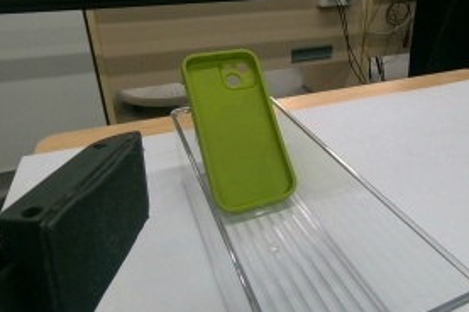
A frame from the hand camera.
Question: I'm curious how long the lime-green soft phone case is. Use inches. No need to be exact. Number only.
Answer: 6

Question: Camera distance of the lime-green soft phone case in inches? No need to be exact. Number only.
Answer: 13

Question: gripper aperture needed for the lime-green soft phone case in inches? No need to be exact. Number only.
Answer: 3

